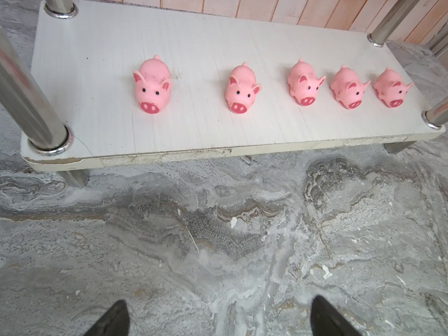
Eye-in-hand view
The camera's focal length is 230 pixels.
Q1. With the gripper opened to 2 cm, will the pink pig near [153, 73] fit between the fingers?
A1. No

